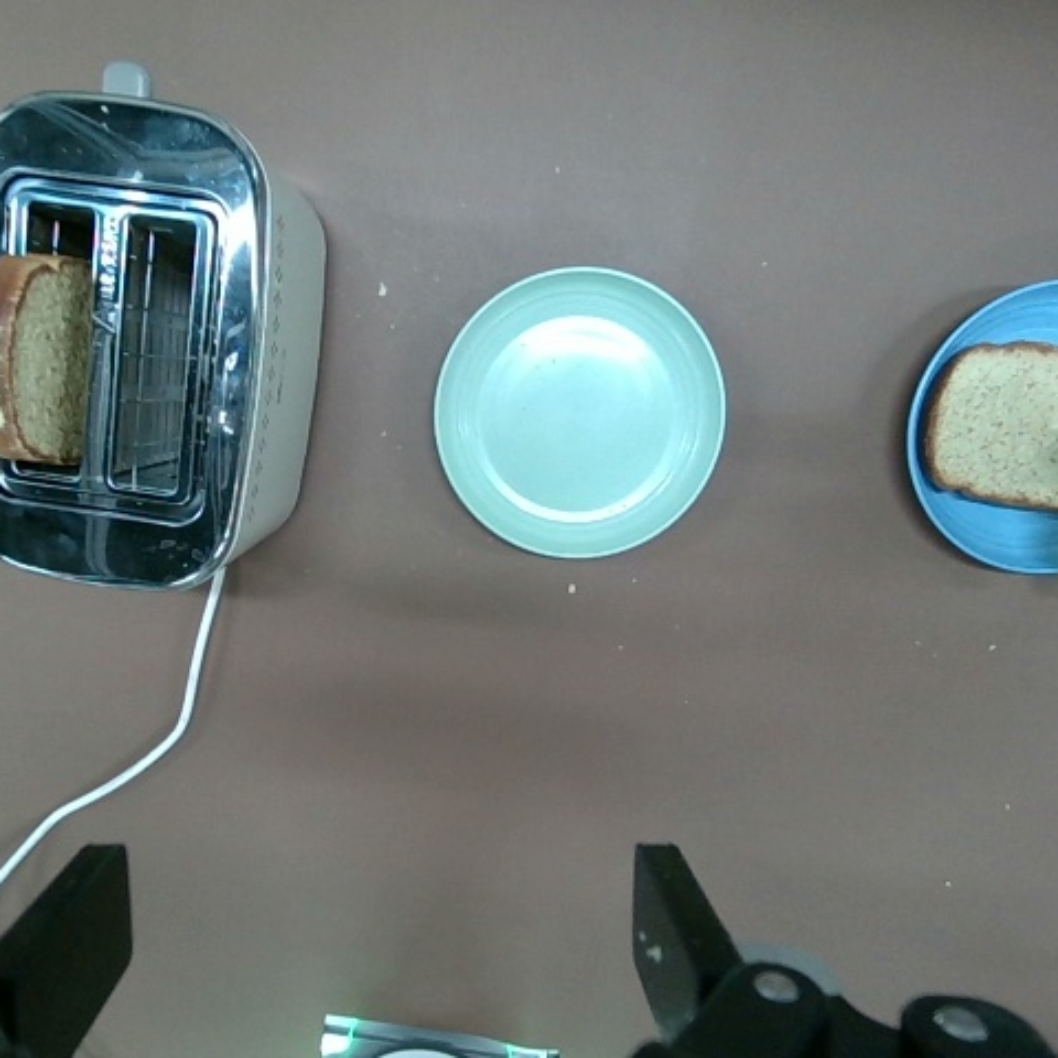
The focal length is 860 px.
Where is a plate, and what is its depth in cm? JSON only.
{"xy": [580, 391], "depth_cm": 60.0}
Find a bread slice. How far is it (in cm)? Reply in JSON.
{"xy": [38, 298], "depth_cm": 41.1}
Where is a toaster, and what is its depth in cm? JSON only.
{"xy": [199, 241], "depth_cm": 42.2}
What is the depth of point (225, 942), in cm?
70.0
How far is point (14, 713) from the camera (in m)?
0.671
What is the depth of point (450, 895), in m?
0.683
